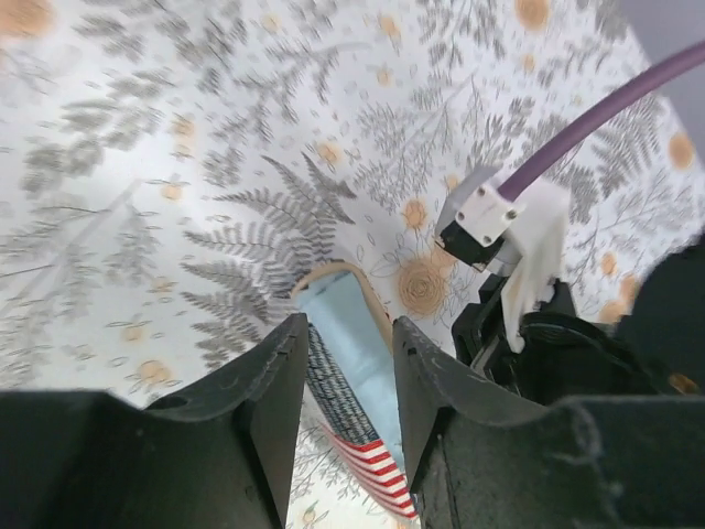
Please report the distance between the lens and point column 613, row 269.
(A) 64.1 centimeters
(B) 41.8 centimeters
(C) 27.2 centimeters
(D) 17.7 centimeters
B
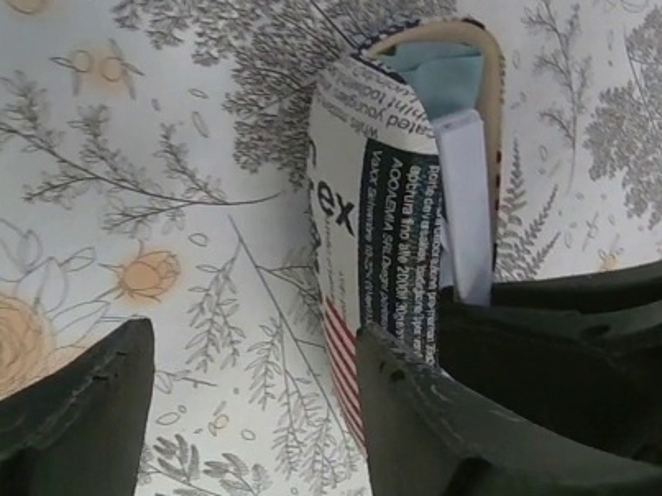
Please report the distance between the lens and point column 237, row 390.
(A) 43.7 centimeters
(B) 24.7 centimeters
B
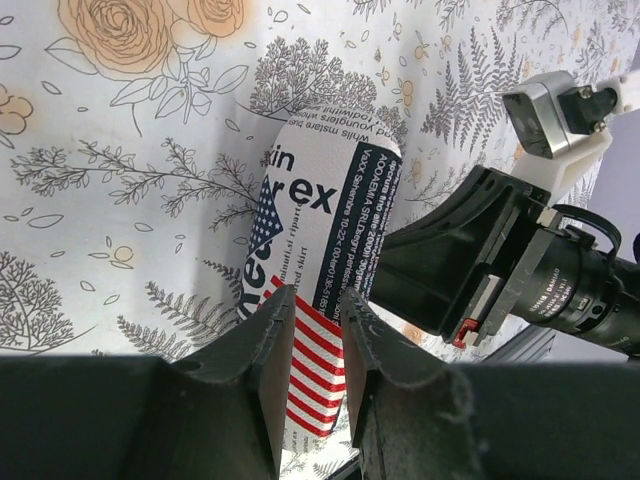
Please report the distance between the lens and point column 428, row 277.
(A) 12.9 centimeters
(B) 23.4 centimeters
B
